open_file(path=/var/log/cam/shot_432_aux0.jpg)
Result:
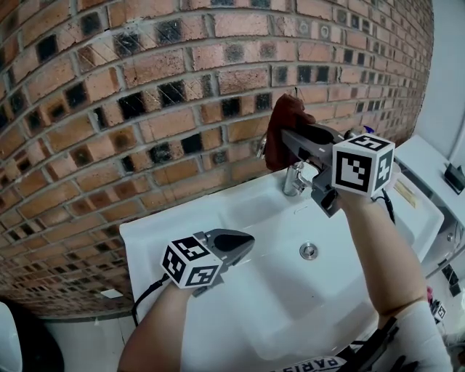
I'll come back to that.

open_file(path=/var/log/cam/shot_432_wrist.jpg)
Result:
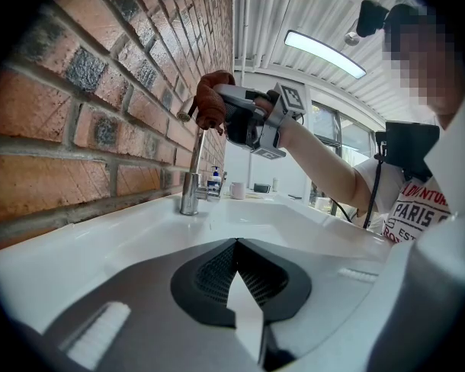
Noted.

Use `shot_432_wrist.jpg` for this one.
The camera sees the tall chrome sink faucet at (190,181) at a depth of 0.256 m.
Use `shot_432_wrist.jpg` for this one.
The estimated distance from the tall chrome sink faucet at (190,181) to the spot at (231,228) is 0.301 m.
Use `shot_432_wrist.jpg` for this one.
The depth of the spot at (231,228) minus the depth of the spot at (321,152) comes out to 0.285 m.
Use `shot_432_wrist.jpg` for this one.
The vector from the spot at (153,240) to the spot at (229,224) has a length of 0.386 m.
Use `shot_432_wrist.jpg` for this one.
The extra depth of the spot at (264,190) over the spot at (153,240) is 0.863 m.
